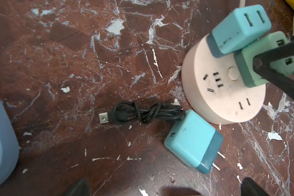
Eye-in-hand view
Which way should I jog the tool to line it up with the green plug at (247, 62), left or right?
right
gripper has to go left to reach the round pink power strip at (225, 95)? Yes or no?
no
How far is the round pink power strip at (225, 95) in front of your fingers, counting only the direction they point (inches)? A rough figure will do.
4 in
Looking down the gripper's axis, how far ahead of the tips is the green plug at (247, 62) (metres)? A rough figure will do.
0.11 m
